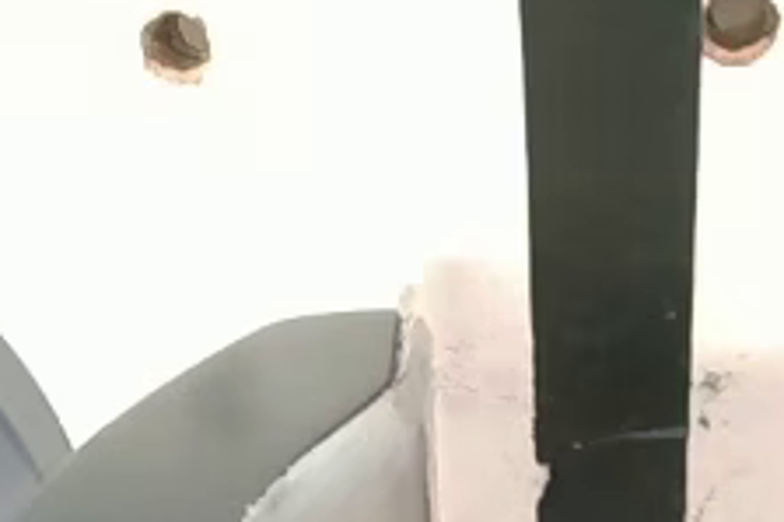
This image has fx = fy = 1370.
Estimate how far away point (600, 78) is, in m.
0.155
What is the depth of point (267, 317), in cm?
17.7
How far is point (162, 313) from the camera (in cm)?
17.8
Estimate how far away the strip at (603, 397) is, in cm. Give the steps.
Physical span ~ 2.0 cm
Edges: (533, 397), (687, 397)
Span in pixels = 687 - 533 = 154 px
Depth = focal length * physical span / span in pixels = 1370 * 2.0 / 154 = 17.8 cm
